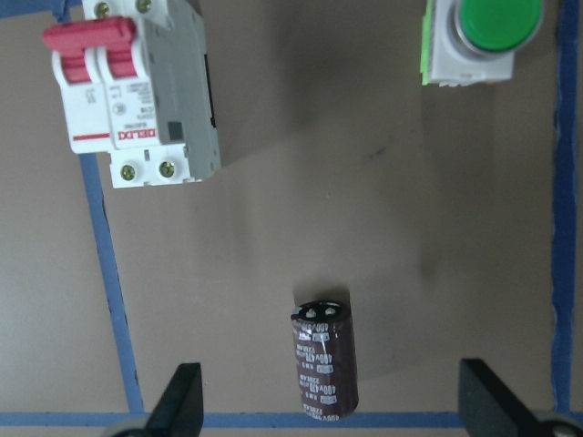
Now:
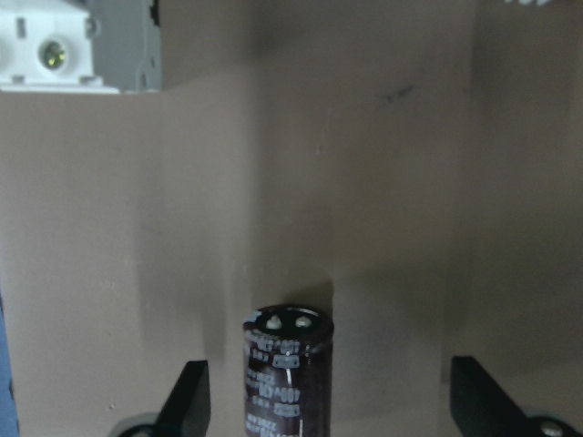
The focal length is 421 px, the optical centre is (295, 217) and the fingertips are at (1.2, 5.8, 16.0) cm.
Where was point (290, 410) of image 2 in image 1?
[326, 369]
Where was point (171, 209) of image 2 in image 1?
[235, 244]
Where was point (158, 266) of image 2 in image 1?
[230, 283]
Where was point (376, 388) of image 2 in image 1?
[387, 353]
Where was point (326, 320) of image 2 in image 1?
[345, 309]
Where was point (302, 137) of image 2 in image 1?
[316, 187]
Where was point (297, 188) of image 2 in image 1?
[316, 222]
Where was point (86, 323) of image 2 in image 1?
[183, 327]
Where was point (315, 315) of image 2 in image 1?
[337, 306]
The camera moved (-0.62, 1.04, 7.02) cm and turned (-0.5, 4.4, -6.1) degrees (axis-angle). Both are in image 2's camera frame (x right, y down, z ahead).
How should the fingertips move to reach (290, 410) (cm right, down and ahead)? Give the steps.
Same point in image 1: (326, 369)
Lens distortion: small
Without the rotation = (326, 369) rotated by (0.5, -4.4, 6.1) degrees = (278, 365)
Shift in y = 365 - 410 = -45 px
Pixels from centre = 365 - 217 = 148 px
Depth = (focal length * move down - pixels from centre * move ahead) / shift = (421 * 1.04 - 148 * 7.02) / (-45) = (437.84 - 1038.96) / (-45) = -601.12 / (-45) = 13.4 cm
Right of the camera = (x - centre x) * depth / focal length = (290 - 295) * 13.4 / 421 = -0.2 cm
Down from the camera = (y - centre y) * depth / focal length = (410 - 217) * 13.4 / 421 = 6.1 cm
From the fingertips = (right, down, depth) - fingertips = (-0.2, 6.1, 13.4) - (1.2, 5.8, 16.0) = (-1.4, 0.3, -2.6) cm
If I closed now, would that point be between the fingertips? maybe
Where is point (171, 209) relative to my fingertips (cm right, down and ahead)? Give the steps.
Same point in image 1: (235, 244)
Lens distortion: small
Without the rotation = (235, 244) rotated by (0.5, -4.4, 6.1) degrees = (199, 232)
Shift in x = 199 - 171 = 28 px
Pixels from centre = 199 - 295 = -96 px
Depth = (focal length * move right - pixels from centre * move ahead) / shift = (421 * (-0.62) - (-96) * 7.02) / 28 = (-261.02 - (-673.92)) / 28 = 412.9 / 28 = 14.7 cm
Right of the camera = (x - centre x) * depth / focal length = (171 - 295) * 14.7 / 421 = -4.3 cm
Down from the camera = (y - centre y) * depth / focal length = (209 - 217) * 14.7 / 421 = -0.3 cm
From the fingertips = (right, down, depth) - fingertips = (-4.3, -0.3, 14.7) - (1.2, 5.8, 16.0) = (-5.5, -6.1, -1.3) cm
If I closed now, would that point be between the fingertips? no
